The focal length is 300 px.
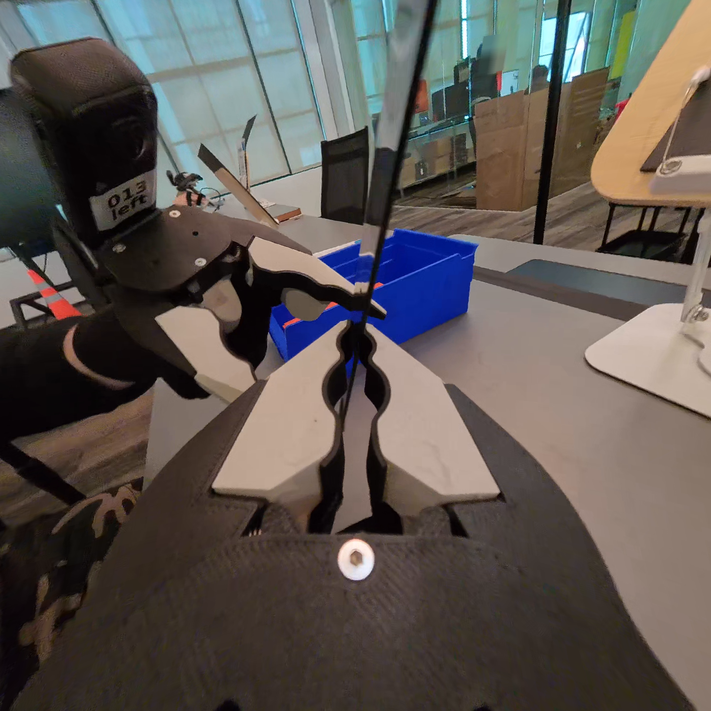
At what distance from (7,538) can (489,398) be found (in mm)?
522

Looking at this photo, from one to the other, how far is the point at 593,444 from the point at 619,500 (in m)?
0.05

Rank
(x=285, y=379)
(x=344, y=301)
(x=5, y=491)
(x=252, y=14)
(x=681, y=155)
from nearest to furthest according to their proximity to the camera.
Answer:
(x=285, y=379) < (x=344, y=301) < (x=681, y=155) < (x=5, y=491) < (x=252, y=14)

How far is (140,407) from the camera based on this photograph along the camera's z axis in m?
1.75

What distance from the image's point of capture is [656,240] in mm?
1688

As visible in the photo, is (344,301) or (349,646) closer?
(349,646)

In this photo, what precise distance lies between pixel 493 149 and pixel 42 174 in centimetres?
401.2

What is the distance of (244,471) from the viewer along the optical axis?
0.222 feet

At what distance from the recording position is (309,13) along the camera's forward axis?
3.94 meters

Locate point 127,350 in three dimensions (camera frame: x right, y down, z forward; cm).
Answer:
(-16.9, -0.4, 22.0)

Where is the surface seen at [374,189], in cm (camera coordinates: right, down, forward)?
(0.6, -5.0, 9.0)

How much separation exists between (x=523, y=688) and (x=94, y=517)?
0.44 meters

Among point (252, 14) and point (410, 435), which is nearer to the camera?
point (410, 435)

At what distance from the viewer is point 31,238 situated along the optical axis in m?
2.61

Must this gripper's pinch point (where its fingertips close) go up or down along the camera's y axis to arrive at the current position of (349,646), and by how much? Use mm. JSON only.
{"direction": "down", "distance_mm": 55}

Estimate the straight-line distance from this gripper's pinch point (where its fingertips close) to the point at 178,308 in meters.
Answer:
0.10

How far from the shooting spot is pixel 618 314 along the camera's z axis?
14.78 inches

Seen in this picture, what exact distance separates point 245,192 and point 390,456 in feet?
3.66

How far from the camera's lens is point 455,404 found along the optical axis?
0.09 meters

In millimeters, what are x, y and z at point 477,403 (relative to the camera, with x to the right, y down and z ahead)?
(129, 50, 315)

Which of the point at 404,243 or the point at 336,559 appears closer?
the point at 336,559

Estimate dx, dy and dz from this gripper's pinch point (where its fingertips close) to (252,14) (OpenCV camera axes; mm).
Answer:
(-1304, -4288, 3617)

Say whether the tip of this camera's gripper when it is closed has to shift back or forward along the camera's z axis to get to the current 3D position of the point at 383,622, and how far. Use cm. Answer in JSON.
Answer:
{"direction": "back", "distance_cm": 11.0}

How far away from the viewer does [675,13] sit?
2.73 metres

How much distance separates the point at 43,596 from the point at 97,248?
12.19 inches

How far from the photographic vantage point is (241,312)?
0.669 ft

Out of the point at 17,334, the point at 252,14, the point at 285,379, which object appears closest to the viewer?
the point at 285,379
